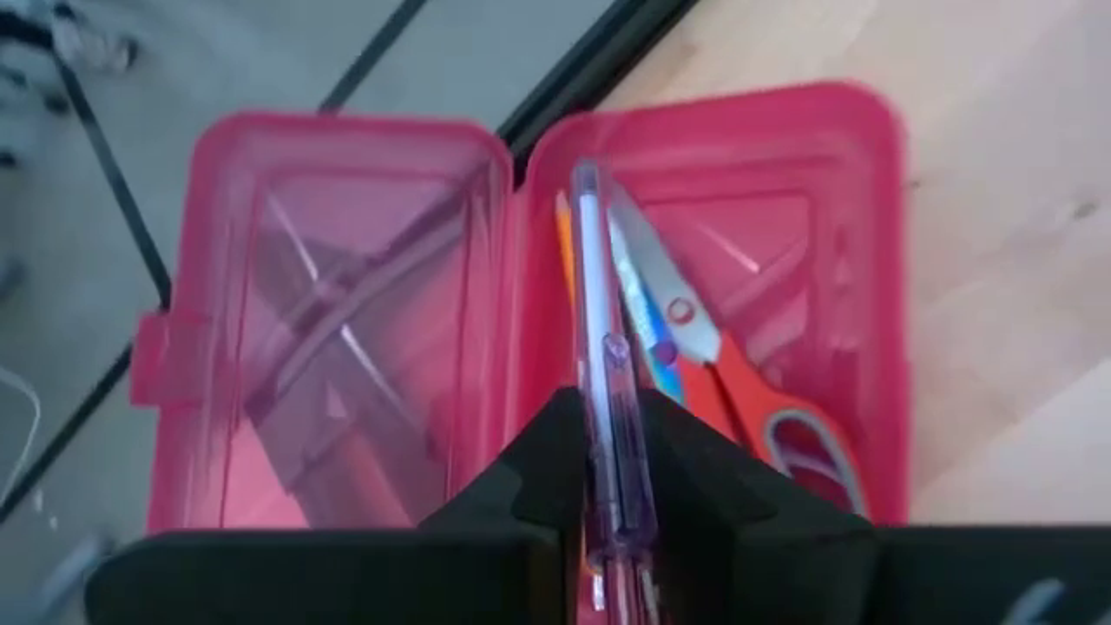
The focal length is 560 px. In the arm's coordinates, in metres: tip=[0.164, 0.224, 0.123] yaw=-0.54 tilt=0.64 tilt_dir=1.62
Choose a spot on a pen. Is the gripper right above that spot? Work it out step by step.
Pen: pixel (611, 400)
Going straight down, the gripper lands at: (611, 415)
Offset right in the picture ~ 0.003 m
Offset up in the picture ~ 0.003 m
Picture right, in the arm's axes = (cos(yaw), sin(yaw)) = (cos(-0.54), sin(-0.54)) = (0.858, -0.514)
Picture up, in the arm's axes = (-sin(yaw), cos(yaw)) = (0.514, 0.858)
Move = offset right * picture right + offset up * picture up = 0.003 * (0.858, -0.514) + 0.003 * (0.514, 0.858) = (0.004, 0.001) m
Target = tip + move = (0.164, 0.224) + (0.004, 0.001) = (0.168, 0.225) m
Distance to move = sqrt(0.004**2 + 0.001**2) = 0.004 m
Lined up (within 0.02 m)? 0.004 < 0.02, so yes
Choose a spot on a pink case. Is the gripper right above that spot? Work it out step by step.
Pink case: pixel (868, 261)
Going straight down, the gripper lands at: (611, 415)
Offset right in the picture ~ 0.062 m
Offset up in the picture ~ 0.057 m
Picture right, in the arm's axes = (cos(yaw), sin(yaw)) = (cos(-0.54), sin(-0.54)) = (0.858, -0.514)
Picture up, in the arm's axes = (-sin(yaw), cos(yaw)) = (0.514, 0.858)
Move = offset right * picture right + offset up * picture up = 0.062 * (0.858, -0.514) + 0.057 * (0.514, 0.858) = (0.082, 0.017) m
Target = tip + move = (0.164, 0.224) + (0.082, 0.017) = (0.246, 0.241) m
Distance to move = sqrt(0.082**2 + 0.017**2) = 0.084 m
Lined up (within 0.02 m)? 0.084 >= 0.02, so no
